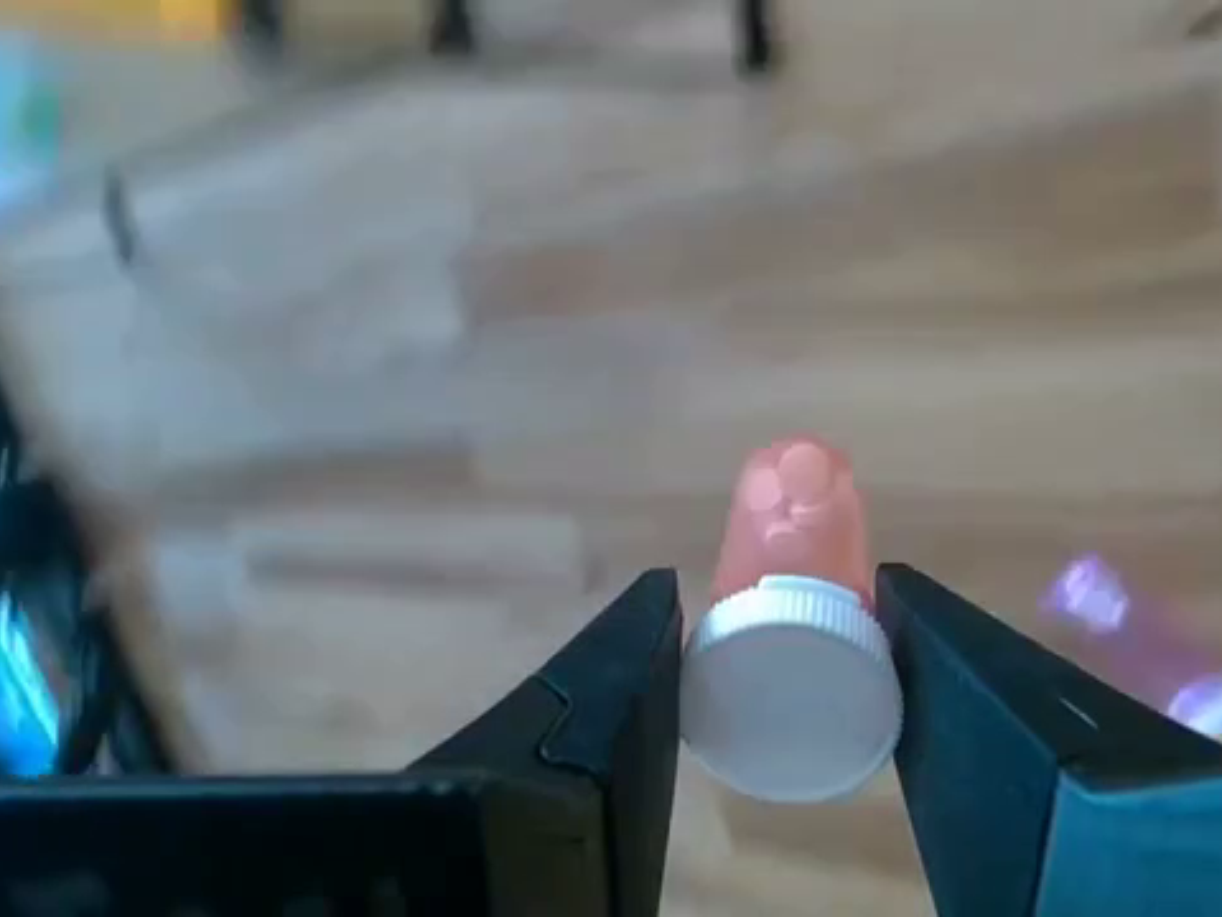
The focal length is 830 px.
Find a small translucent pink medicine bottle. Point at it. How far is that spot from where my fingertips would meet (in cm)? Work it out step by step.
Where the fingertips would meet: at (786, 600), depth ≈ 10.9 cm
Small translucent pink medicine bottle: at (787, 683), depth ≈ 8.7 cm
Forward = object depth − fingertip depth = 8.7 − 10.9 = -2.2 cm
Right of the fingertips ≈ -0.2 cm
Down from the fingertips ≈ 0.5 cm
Total distance = √(forward² + right² + down²) = √((-2.2)² + (-0.2)² + 0.5²) = 2.3 cm
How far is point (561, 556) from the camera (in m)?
0.386
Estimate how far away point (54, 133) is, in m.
0.455
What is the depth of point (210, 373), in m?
0.465
